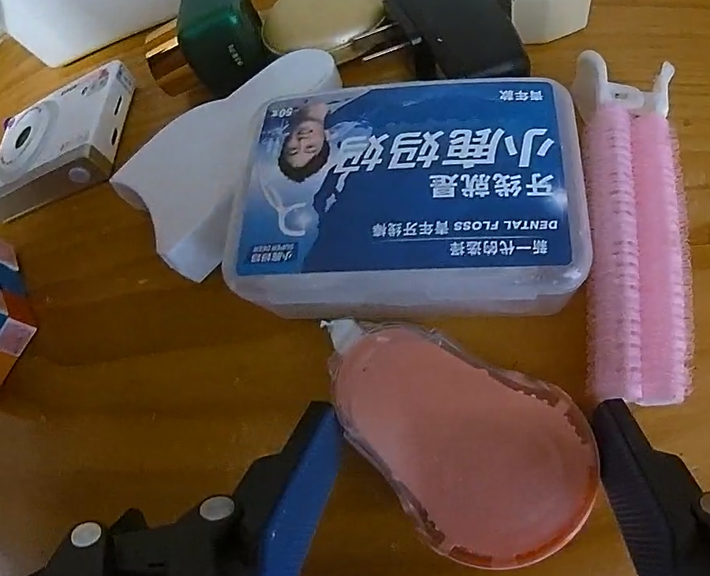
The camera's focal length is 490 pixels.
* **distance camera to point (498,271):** 10.0 centimeters.
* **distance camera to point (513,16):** 14.4 centimeters.
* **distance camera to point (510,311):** 11.8 centimeters.
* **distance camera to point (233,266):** 11.8 centimeters.
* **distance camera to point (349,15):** 16.3 centimeters.
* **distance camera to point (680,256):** 9.9 centimeters.
